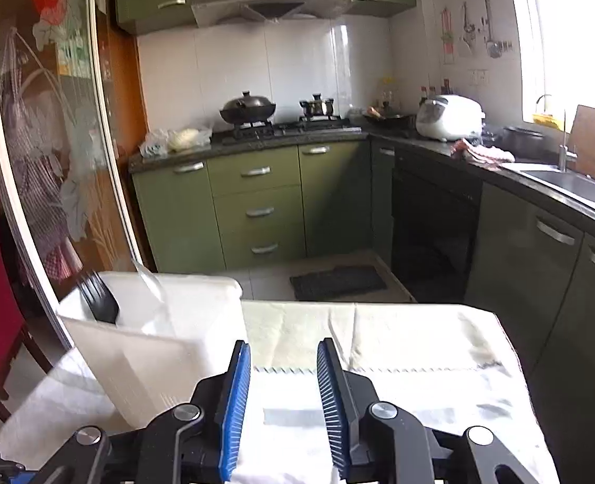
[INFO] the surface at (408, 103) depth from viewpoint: 190.7 cm
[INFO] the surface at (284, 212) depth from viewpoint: 174.9 cm
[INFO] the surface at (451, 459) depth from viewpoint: 6.0 cm
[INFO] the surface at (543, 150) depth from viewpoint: 100.9 cm
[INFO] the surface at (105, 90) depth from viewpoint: 124.2 cm
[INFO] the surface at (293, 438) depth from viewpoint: 25.2 cm
